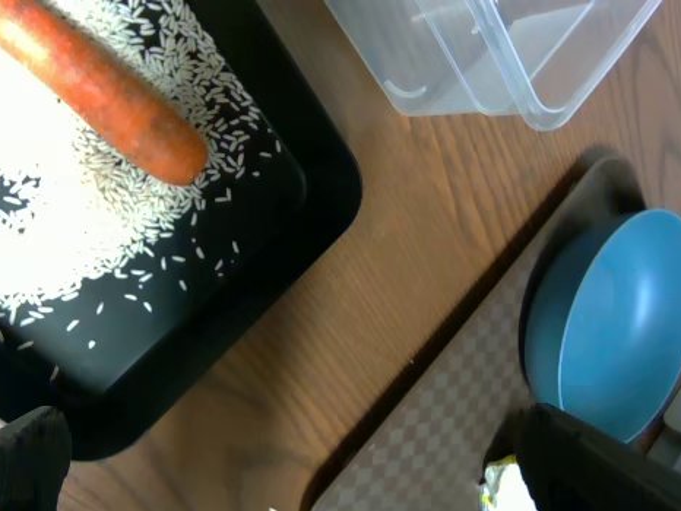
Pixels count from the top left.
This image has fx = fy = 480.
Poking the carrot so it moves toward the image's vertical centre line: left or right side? left
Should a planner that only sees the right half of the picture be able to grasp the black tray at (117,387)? no
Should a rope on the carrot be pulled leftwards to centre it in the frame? no
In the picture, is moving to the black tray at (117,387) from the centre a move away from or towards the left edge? towards
